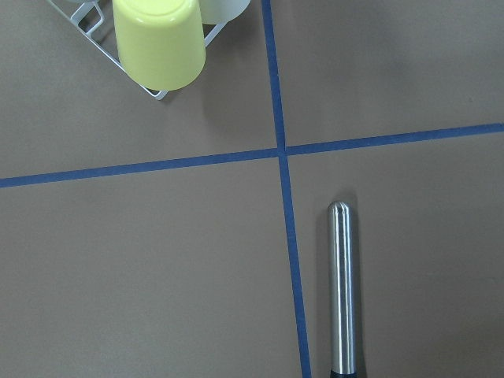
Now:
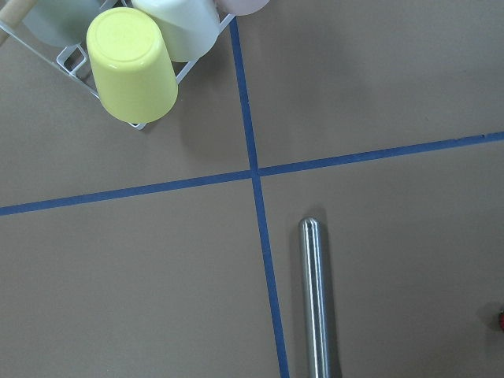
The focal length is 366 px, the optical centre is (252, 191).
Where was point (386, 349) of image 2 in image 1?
[414, 343]
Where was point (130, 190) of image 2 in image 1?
[147, 165]
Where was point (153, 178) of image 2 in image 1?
[172, 153]
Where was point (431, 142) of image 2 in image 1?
[475, 126]
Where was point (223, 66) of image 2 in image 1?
[252, 33]
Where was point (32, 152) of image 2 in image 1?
[43, 120]
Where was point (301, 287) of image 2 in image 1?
[327, 275]
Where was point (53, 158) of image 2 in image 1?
[65, 127]
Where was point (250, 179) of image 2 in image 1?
[276, 158]
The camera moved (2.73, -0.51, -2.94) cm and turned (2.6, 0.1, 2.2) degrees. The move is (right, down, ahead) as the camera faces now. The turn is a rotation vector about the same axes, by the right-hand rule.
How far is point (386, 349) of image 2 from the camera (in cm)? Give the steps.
In image 1: (414, 343)
Lens distortion: small
With the camera's turn undone = (414, 343) rotated by (-2.6, -0.1, -2.2) degrees = (423, 356)
Disparity in x = 423 - 386 = 37 px
Pixels from centre = 423 - 252 = 171 px
Depth = (focal length × move right - pixels from centre × move ahead) / disparity = (366 × 2.73 - 171 × (-2.94)) / 37 = (999.18 - (-502.74)) / 37 = 1501.92 / 37 = 40.6 cm
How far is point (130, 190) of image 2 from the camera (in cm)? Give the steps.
In image 1: (147, 165)
Lens distortion: small
With the camera's turn undone = (147, 165) rotated by (-2.6, -0.1, -2.2) degrees = (146, 186)
Disparity in x = 146 - 130 = 16 px
Pixels from centre = 146 - 252 = -106 px
Depth = (focal length × move right - pixels from centre × move ahead) / disparity = (366 × 2.73 - (-106) × (-2.94)) / 16 = (999.18 - 311.64) / 16 = 687.54 / 16 = 43.0 cm
